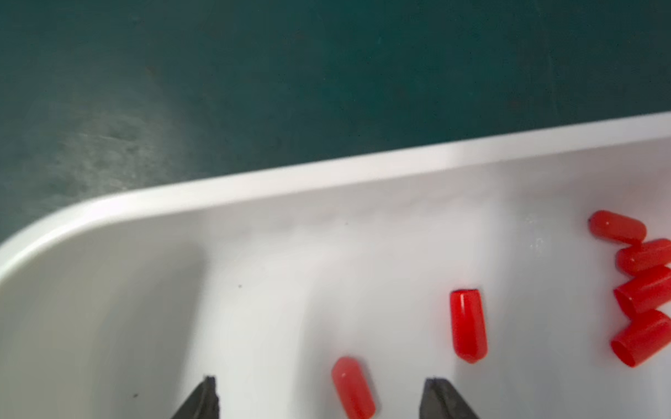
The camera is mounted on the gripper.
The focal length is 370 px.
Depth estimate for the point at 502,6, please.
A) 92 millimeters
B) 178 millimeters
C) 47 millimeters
B)
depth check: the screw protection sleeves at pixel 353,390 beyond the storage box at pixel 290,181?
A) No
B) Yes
B)
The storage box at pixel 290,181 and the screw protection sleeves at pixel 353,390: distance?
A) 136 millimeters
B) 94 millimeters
B)
